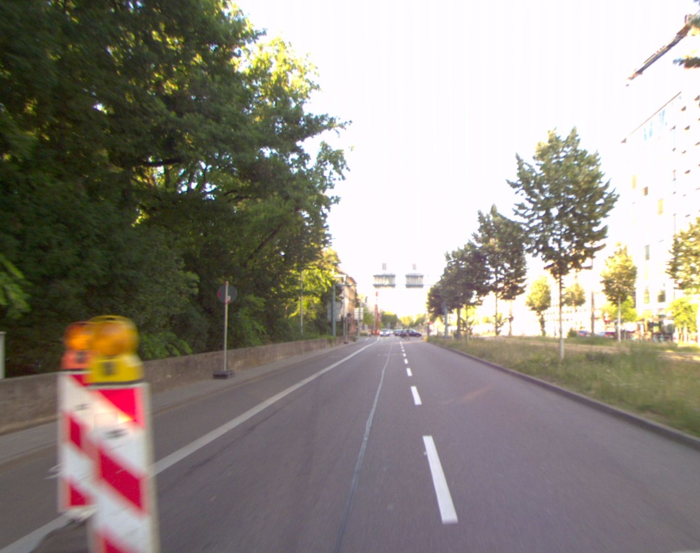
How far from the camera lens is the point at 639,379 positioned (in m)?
9.41

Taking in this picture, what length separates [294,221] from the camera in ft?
82.3

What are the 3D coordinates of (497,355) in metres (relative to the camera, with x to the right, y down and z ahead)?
(6.15, 3.20, 19.41)

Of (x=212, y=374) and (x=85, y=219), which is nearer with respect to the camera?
(x=85, y=219)

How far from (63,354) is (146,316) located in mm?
1972

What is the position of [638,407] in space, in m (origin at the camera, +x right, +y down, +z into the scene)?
(4.79, 2.14, 7.26)

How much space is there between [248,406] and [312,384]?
12.7 feet

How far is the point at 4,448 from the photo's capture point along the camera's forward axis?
800cm

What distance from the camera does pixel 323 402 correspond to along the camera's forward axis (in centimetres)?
1145

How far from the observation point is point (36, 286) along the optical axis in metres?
10.6

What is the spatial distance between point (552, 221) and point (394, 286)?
3539cm

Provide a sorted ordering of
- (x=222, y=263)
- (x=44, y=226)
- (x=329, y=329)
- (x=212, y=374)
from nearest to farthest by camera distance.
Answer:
1. (x=44, y=226)
2. (x=212, y=374)
3. (x=222, y=263)
4. (x=329, y=329)

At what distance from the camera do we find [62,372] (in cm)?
1085

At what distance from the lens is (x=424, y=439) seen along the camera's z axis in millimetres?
7024

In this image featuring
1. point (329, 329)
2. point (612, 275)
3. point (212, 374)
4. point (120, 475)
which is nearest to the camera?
point (120, 475)

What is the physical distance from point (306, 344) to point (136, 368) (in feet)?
63.5

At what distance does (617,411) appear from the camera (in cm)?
754

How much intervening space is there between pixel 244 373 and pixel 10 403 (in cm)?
1073

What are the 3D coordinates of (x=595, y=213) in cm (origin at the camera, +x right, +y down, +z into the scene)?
(747, -195, 1410)

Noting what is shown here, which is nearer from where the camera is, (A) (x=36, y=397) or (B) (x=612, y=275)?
(A) (x=36, y=397)

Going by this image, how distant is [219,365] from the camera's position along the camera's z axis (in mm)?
16664

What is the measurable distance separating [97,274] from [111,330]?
7.18ft
